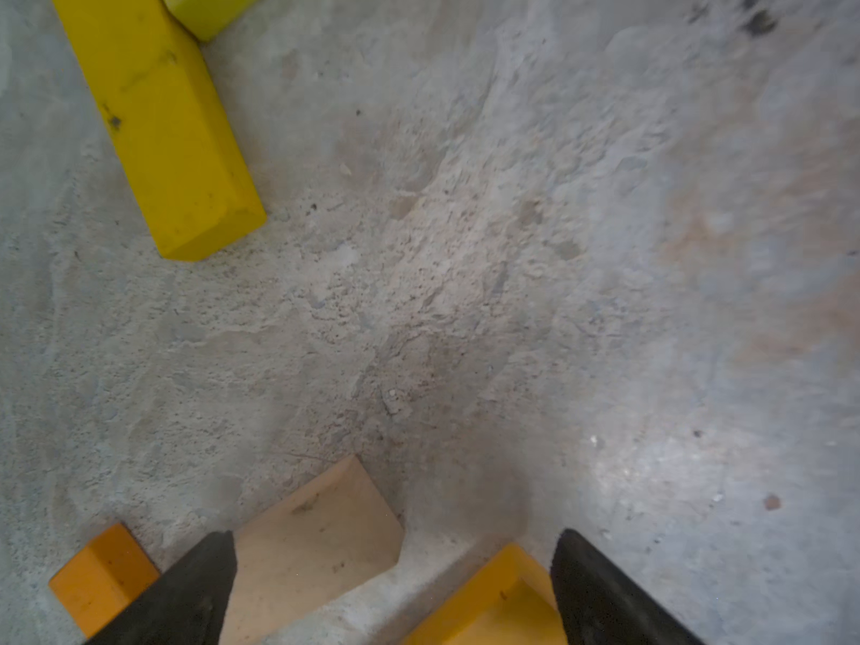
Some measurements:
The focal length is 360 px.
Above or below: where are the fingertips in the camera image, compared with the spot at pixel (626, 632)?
above
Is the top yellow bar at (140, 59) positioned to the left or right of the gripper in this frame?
left
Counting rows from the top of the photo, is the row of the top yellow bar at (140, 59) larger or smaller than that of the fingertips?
smaller
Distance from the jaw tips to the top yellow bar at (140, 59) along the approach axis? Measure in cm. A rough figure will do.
5
